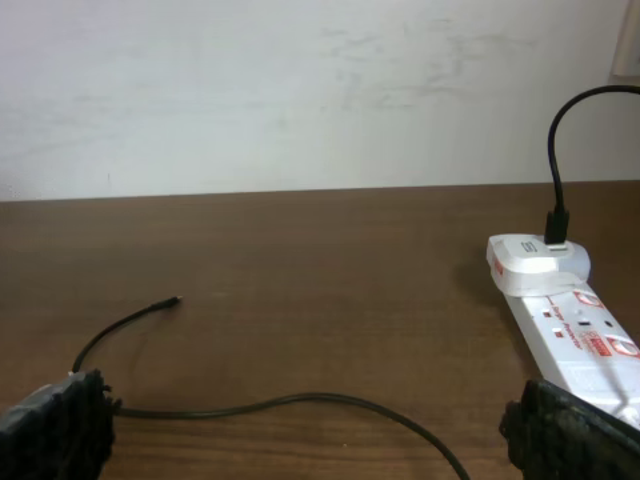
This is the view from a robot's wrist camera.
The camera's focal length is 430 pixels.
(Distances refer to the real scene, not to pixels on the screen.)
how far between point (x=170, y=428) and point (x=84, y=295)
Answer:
about 0.210 m
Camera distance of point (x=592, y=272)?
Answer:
about 0.417 m
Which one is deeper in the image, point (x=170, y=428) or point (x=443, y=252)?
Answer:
point (x=443, y=252)
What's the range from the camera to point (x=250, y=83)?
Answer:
about 0.561 m
